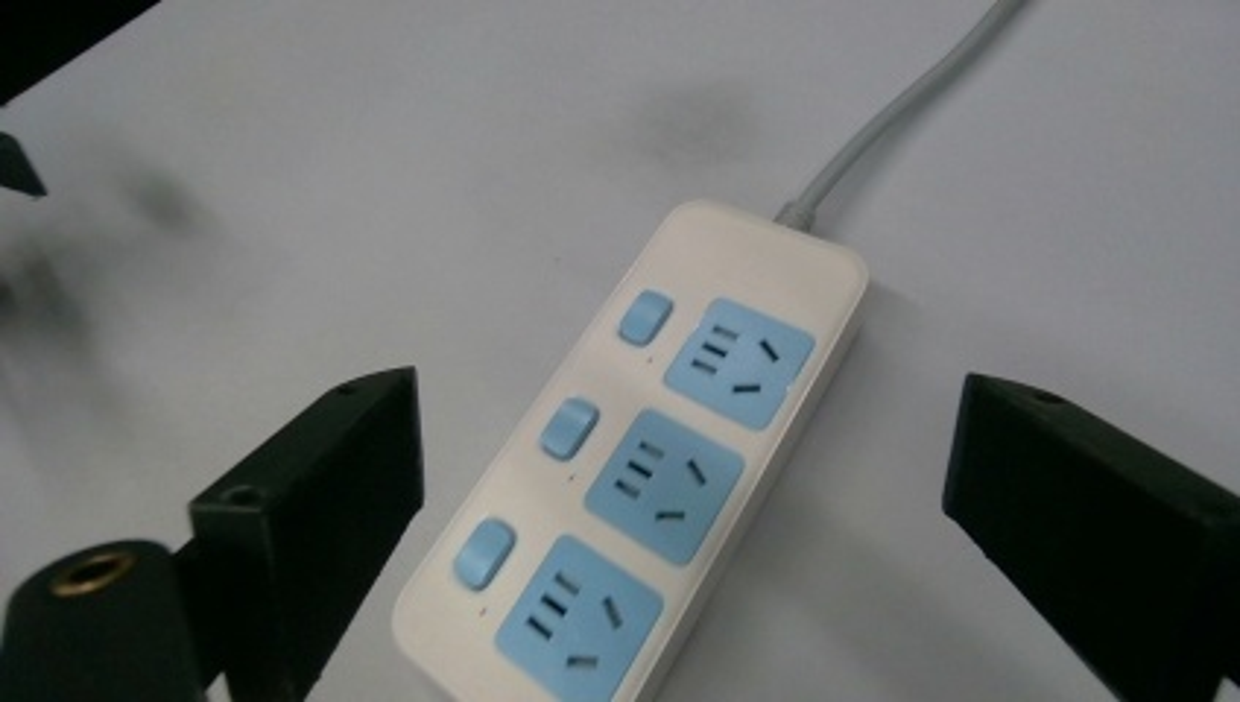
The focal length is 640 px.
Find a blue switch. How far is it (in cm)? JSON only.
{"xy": [484, 551], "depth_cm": 17.6}
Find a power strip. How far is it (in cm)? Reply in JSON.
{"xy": [557, 592], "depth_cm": 16.6}
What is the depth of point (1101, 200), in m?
0.211
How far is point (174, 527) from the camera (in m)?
0.239
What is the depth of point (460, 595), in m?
0.172
